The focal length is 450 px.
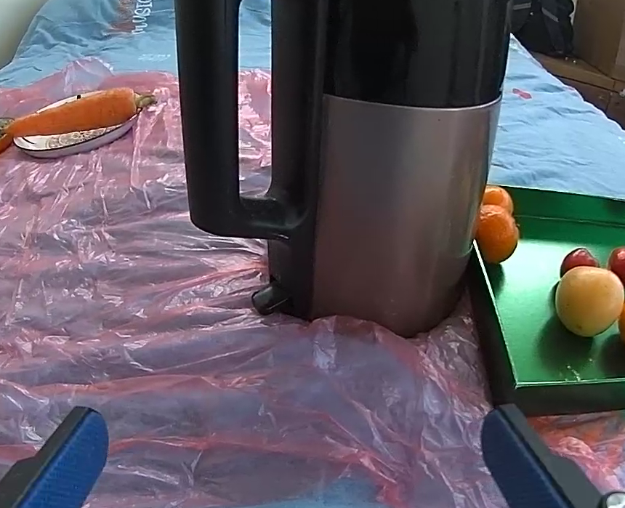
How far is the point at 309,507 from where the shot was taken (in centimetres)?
19.2

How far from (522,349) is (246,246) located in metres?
0.220

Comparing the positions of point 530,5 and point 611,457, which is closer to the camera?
point 611,457

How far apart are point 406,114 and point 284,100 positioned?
6.2cm

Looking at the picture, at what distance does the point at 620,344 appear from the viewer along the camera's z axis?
273 mm

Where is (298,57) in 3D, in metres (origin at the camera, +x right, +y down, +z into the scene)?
(-0.006, -0.092, 0.196)

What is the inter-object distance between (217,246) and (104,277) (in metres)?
0.092

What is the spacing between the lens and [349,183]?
0.229 m

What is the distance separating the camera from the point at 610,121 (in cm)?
71.8

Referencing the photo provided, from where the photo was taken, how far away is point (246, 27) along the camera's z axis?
3.291 feet

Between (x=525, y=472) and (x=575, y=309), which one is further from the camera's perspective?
(x=575, y=309)

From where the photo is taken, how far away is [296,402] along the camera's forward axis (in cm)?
22.9

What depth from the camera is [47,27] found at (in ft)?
3.411

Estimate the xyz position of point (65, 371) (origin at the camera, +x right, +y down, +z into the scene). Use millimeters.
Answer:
(-156, 73, 245)

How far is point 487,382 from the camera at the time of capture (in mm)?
250

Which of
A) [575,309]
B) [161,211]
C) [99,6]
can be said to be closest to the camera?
[575,309]

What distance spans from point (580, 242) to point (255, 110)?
0.412 m

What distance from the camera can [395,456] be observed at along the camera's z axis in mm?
208

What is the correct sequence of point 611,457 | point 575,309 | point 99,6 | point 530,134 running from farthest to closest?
point 99,6 > point 530,134 > point 575,309 > point 611,457

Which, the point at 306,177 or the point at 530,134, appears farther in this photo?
the point at 530,134

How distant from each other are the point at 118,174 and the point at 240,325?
0.800 feet

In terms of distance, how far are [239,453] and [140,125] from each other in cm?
43.2

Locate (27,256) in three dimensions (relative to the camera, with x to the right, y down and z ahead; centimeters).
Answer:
(-24.5, -0.1, 33.1)
